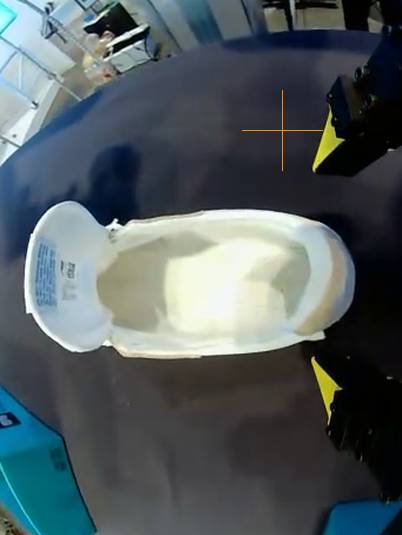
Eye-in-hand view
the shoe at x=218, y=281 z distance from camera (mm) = 223
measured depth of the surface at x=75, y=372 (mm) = 295
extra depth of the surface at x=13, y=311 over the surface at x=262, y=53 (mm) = 137
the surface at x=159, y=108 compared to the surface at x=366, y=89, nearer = surface at x=366, y=89
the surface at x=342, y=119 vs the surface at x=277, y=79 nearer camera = surface at x=342, y=119
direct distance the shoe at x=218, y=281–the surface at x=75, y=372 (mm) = 247
